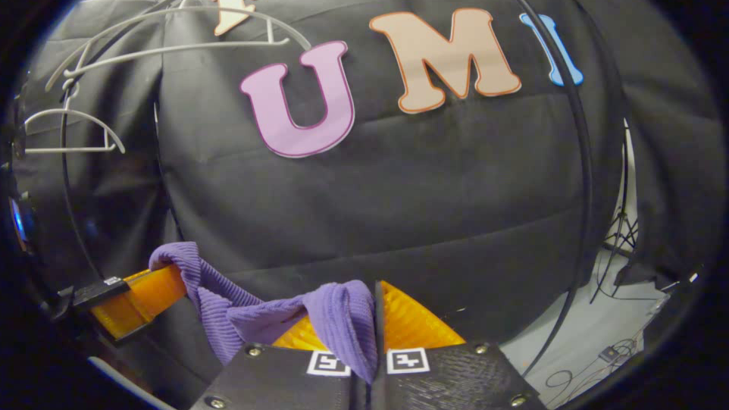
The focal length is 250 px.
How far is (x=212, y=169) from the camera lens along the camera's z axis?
1.779 feet

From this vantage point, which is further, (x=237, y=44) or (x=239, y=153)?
(x=239, y=153)

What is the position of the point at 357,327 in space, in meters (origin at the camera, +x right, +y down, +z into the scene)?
(-0.003, 0.058, 0.088)

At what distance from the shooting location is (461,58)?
441 mm

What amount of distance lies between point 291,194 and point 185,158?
0.340m

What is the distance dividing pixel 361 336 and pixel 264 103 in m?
0.621

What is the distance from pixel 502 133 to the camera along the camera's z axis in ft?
1.597

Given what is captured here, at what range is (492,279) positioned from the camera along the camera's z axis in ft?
1.888

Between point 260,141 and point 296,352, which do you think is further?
point 260,141

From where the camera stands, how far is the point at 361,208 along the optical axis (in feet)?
1.824

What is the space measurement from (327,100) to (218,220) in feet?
1.487

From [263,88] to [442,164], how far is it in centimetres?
50.0

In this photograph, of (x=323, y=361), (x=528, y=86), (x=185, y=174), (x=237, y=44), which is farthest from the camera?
(x=185, y=174)

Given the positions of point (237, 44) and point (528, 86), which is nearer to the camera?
point (237, 44)

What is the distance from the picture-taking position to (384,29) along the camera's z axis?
0.421 metres

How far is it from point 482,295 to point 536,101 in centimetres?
61.6

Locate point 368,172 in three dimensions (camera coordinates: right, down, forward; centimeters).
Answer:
(0.9, -8.2, 53.7)

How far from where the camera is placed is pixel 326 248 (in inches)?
22.95

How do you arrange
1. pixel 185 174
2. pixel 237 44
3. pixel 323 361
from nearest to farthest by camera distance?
pixel 323 361 < pixel 237 44 < pixel 185 174

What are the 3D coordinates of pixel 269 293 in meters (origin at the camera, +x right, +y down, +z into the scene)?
(-0.265, 0.288, 0.607)

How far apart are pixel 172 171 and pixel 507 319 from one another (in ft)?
3.772

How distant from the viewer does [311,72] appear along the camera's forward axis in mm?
499

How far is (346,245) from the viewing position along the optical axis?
579 mm
